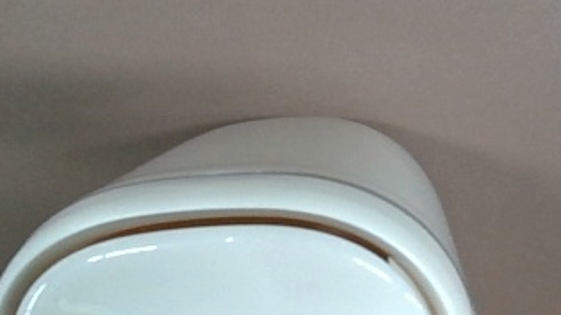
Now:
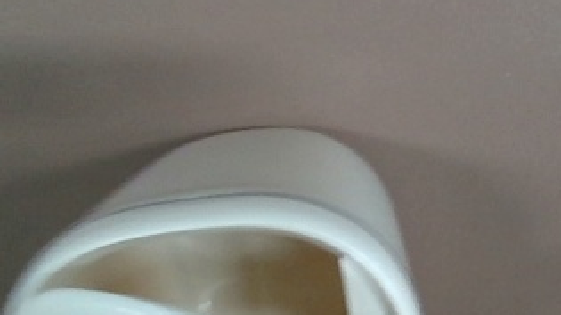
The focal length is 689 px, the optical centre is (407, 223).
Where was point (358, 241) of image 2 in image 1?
[405, 235]
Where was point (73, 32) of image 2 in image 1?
[104, 3]
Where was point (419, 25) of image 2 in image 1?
[482, 11]
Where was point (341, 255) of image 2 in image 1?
[385, 251]
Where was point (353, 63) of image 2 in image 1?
[406, 49]
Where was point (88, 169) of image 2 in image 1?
[110, 154]
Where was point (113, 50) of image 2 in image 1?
[145, 24]
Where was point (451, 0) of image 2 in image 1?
out of view
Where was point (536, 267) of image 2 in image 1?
out of view
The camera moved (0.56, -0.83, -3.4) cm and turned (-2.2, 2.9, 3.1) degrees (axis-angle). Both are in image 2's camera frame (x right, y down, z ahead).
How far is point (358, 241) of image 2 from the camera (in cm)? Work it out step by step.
Same point in image 1: (405, 235)
Lens distortion: small
With the camera's turn undone = (405, 235) rotated by (2.2, -2.9, -3.1) degrees = (370, 210)
Disparity in y = 210 - 241 = -31 px
Pixels from centre = 210 - 223 = -13 px
Depth = (focal length × move down - pixels from centre × move ahead) / disparity = (689 × (-0.83) - (-13) × (-3.4)) / (-31) = (-571.87 - 44.2) / (-31) = -616.07 / (-31) = 19.9 cm
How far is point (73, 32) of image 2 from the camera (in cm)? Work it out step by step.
Same point in image 1: (104, 3)
Lens distortion: small
With the camera's turn undone = (104, 3) rotated by (2.2, -2.9, -3.1) degrees = (44, -14)
Disparity in y = -14 - 32 = -46 px
Pixels from centre = -14 - 223 = -237 px
Depth = (focal length × move down - pixels from centre × move ahead) / disparity = (689 × (-0.83) - (-237) × (-3.4)) / (-46) = (-571.87 - 805.8) / (-46) = -1377.67 / (-46) = 29.9 cm
